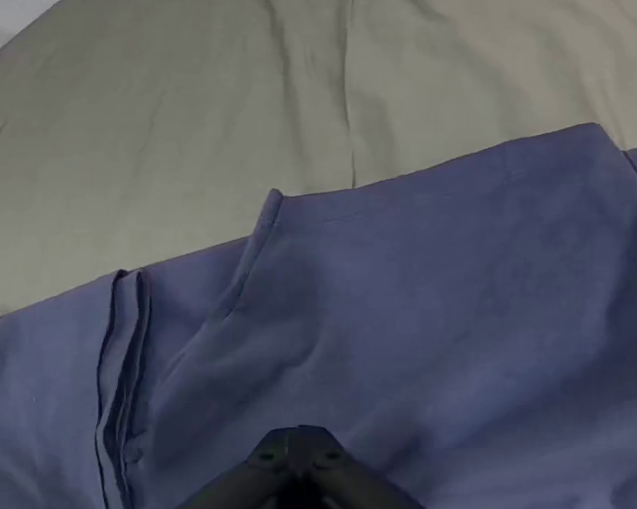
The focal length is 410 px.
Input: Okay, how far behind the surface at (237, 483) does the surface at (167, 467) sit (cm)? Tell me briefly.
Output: Just about 7.5 centimetres.
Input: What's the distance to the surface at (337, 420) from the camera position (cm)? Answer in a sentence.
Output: The surface at (337, 420) sits about 14.9 centimetres away.
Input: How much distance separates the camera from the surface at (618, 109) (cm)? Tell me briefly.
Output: 18.7 centimetres from the camera.
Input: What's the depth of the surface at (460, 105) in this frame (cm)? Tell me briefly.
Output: Somewhere near 21.7 centimetres.
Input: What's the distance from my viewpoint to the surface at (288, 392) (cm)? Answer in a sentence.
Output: I'd say 15.8 centimetres.
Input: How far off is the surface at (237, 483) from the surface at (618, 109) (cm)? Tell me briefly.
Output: Looks like 25.3 centimetres.
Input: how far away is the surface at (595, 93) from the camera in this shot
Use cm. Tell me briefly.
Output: About 19.6 centimetres.
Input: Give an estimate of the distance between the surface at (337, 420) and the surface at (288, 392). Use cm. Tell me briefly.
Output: Somewhere around 2.3 centimetres.
